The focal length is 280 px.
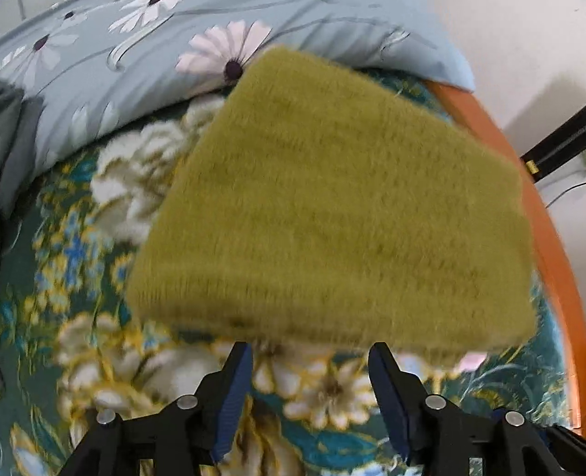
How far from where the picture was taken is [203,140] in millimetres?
154

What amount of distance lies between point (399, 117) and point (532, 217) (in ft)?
1.080

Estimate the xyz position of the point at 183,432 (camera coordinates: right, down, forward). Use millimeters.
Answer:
(-30, 49, 56)

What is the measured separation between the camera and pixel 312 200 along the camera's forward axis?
158 millimetres

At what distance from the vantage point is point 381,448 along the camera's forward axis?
18.7 cm

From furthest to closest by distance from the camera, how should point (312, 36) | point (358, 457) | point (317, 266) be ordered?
1. point (312, 36)
2. point (358, 457)
3. point (317, 266)

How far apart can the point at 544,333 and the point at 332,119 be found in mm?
390

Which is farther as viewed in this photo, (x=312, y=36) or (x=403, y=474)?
(x=312, y=36)

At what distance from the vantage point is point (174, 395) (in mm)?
183

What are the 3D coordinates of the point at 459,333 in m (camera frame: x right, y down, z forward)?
(0.094, 0.051, 0.132)

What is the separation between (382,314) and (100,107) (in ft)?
1.043

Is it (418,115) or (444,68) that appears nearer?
(418,115)

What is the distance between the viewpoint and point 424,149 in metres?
0.182

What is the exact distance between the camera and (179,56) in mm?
233

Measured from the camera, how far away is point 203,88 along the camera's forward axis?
267 millimetres

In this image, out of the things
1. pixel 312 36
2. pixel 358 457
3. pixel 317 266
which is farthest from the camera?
pixel 312 36

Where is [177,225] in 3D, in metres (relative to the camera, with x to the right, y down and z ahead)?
(-0.059, -0.008, 0.134)

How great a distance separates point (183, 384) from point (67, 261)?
16.2cm

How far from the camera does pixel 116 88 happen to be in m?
0.219

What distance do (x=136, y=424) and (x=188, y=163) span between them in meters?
0.132

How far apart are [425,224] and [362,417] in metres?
0.167

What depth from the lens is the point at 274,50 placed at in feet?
0.581

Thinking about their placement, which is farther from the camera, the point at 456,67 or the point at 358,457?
the point at 456,67
